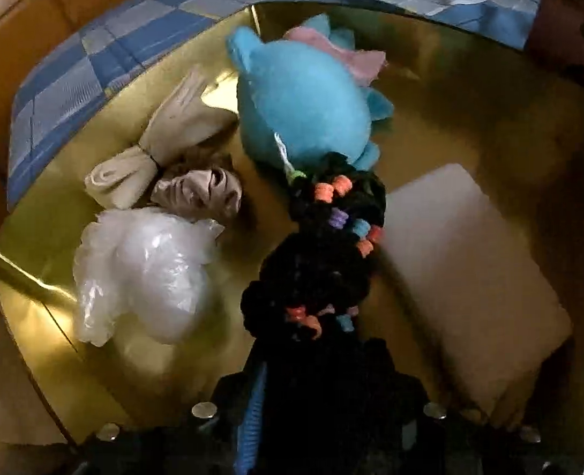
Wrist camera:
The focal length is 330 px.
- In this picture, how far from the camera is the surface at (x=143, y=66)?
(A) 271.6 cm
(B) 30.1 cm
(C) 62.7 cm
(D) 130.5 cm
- (B)
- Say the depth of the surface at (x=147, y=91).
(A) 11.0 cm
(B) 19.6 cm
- (B)
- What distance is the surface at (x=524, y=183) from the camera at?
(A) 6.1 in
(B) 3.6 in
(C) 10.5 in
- (A)
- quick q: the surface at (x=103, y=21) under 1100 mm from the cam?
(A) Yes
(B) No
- (A)
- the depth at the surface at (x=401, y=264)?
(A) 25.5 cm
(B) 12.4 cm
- (B)
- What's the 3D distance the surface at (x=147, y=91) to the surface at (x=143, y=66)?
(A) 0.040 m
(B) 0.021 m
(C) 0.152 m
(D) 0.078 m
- (C)
